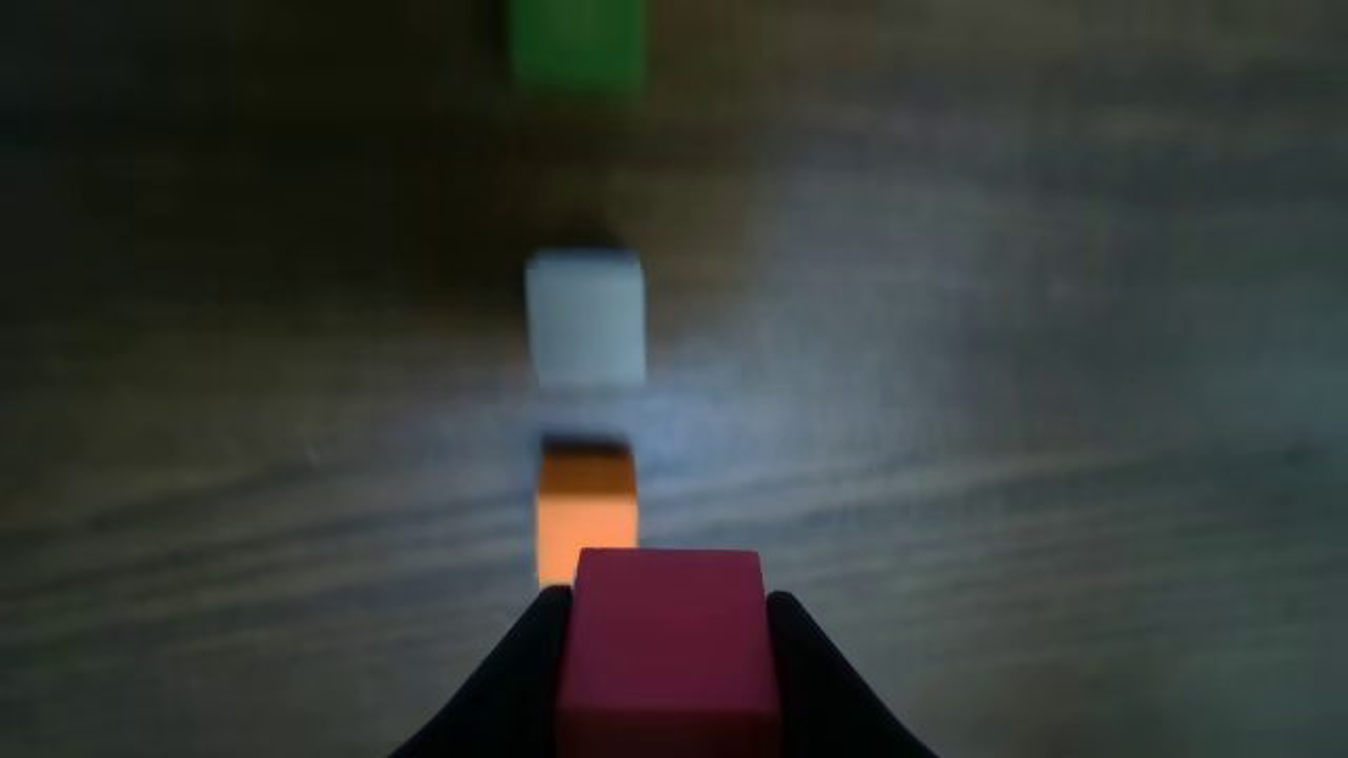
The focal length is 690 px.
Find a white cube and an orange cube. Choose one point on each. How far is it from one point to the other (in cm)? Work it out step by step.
White cube: pixel (582, 283), depth ~ 16.3 cm
Orange cube: pixel (586, 481), depth ~ 17.8 cm
Gap across the image ~ 4.9 cm
Depth gap = 17.8 - 16.3 = 1.5 cm
Straight-line distance = sqrt(gap across the image**2 + depth gap**2) = sqrt(4.9**2 + 1.5**2) = 5.1 cm
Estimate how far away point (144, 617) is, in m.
0.196
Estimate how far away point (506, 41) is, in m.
0.158
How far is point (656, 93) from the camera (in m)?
0.164
